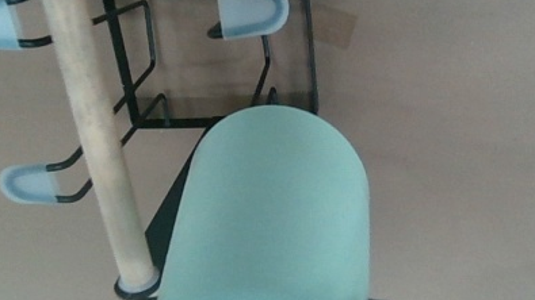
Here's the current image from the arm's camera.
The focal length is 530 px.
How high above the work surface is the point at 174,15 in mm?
0

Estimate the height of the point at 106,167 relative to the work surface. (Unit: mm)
176

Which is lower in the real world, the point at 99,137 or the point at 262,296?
point at 99,137

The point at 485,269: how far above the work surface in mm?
0

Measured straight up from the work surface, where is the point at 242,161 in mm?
189

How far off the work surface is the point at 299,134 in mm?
173

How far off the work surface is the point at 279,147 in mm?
183

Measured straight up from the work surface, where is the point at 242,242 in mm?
225

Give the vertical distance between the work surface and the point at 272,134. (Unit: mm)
175

